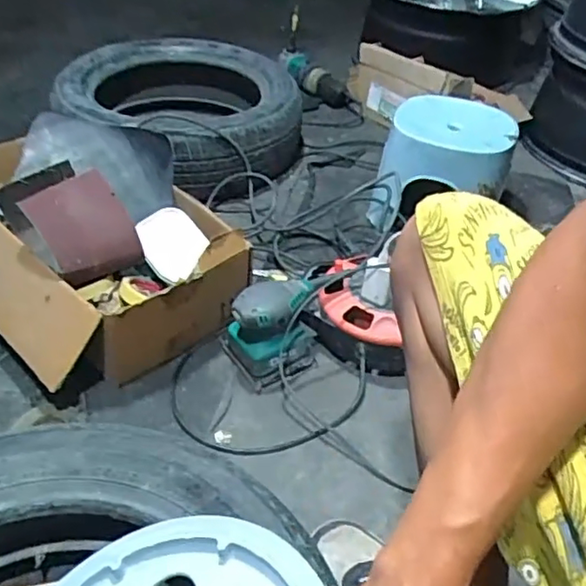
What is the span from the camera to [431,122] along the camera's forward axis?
1.149 metres

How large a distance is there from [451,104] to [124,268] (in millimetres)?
744

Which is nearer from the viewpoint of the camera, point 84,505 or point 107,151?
point 84,505

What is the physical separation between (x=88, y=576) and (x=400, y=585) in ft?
1.036

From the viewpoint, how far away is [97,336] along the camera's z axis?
79.6cm

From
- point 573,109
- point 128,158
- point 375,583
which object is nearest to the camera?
point 375,583

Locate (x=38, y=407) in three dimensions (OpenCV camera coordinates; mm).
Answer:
(-340, 153, 827)

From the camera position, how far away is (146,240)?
0.889 meters

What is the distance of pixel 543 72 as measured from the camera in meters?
1.771

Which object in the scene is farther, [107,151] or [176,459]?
[107,151]

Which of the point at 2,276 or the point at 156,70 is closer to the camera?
the point at 2,276

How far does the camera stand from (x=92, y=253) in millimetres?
863

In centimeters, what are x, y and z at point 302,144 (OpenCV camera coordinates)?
(2.1, -34.5, 143.9)

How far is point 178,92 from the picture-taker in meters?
1.515

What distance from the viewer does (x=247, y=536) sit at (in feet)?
1.675

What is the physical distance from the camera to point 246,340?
34.90 inches

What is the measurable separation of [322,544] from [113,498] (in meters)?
0.228

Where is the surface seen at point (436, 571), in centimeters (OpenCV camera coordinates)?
(8.0, 15.5, 34.3)

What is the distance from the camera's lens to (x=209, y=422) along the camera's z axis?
0.838 m

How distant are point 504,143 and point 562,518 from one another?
0.862m

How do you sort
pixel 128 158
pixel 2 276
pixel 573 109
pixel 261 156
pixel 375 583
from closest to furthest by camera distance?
pixel 375 583 < pixel 2 276 < pixel 128 158 < pixel 261 156 < pixel 573 109

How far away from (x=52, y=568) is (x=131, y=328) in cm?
29.6

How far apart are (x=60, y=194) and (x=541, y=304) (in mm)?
695
